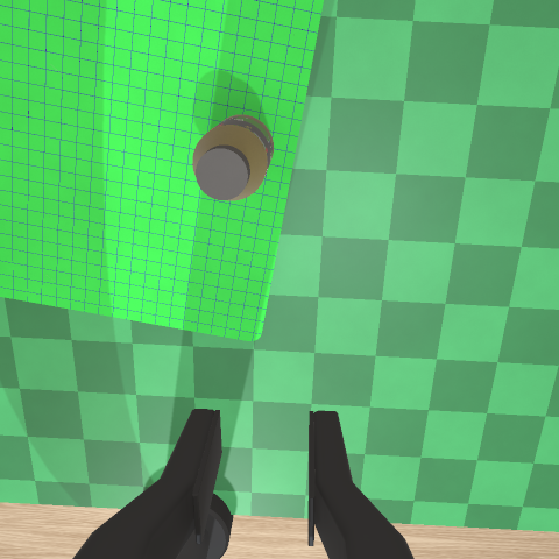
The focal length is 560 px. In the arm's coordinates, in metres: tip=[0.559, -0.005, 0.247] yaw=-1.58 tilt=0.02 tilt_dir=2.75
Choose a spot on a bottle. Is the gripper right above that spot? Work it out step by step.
Bottle: pixel (233, 157)
Spot straight below the gripper: (297, 176)
Gap right in the image ≈ -0.034 m
Gap up in the image ≈ 0.031 m
Image right, in the arm's axes = (cos(yaw), sin(yaw)) = (cos(-1.58), sin(-1.58)) = (-0.009, -1.000)
Image up, in the arm's axes = (-sin(yaw), cos(yaw)) = (1.000, -0.009)
Move = gap right × image right + gap up × image up = -0.034 × (-0.009, -1.000) + 0.031 × (1.000, -0.009) = (0.031, 0.034) m
Goal = tip + move = (0.559, -0.005) + (0.031, 0.034) = (0.590, 0.029) m
Distance to move = √(0.031² + 0.034²) = 0.046 m
Lined up (within 0.02 m)? 0.046 ≥ 0.02, so no
